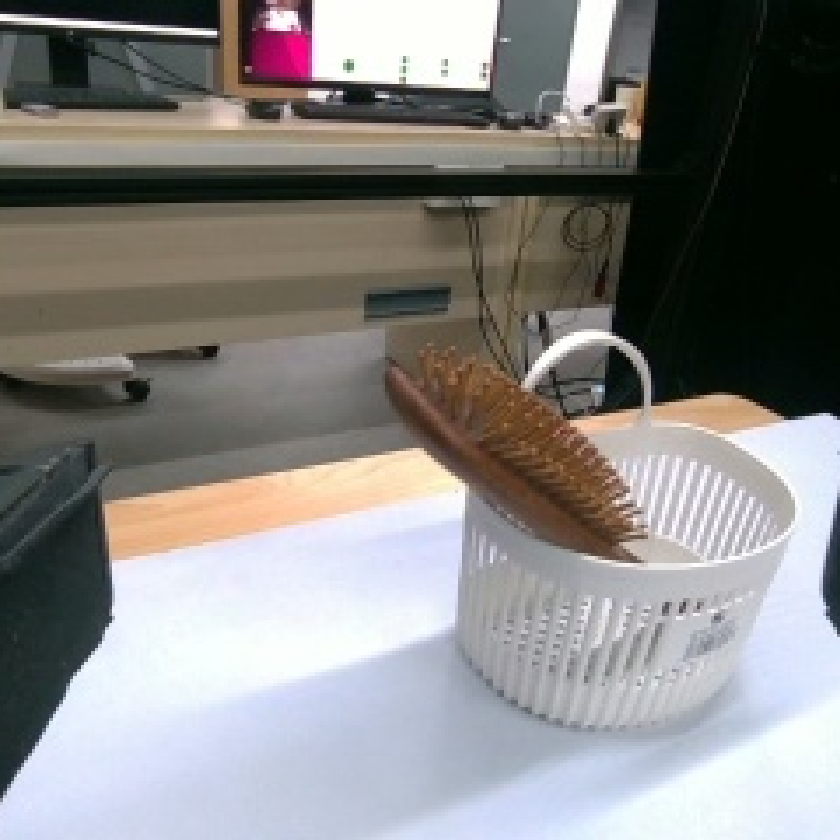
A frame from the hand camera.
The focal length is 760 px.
Depth of the brown wooden bristle hairbrush from the viewer? (Unit: centimeters) No need to be exact. I'd say 28 centimeters.
What's the distance from my viewpoint to the basket? (Unit: centimeters) No need to be exact. 32 centimeters.
Measure longest side of the brown wooden bristle hairbrush. (Unit: centimeters) No need to be exact. 11 centimeters, roughly.
